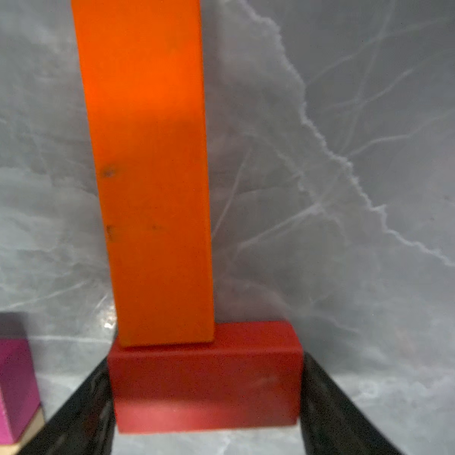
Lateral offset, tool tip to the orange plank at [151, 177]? From here, 1.2 cm to the left.
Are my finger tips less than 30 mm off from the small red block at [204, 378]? yes
